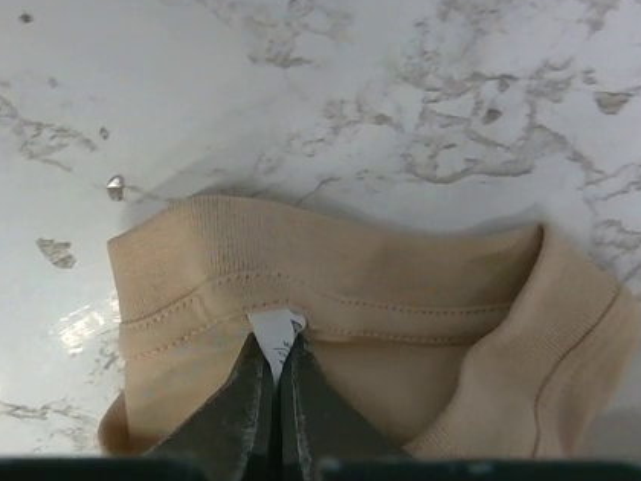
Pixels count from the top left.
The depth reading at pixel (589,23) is 150 mm.
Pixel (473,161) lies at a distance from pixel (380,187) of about 25 mm.
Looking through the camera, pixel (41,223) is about 154 mm away.
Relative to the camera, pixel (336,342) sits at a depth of 161 mm.
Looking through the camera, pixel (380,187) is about 159 mm away.
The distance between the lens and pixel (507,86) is 153 mm.
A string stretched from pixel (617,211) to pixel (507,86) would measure 48 mm.
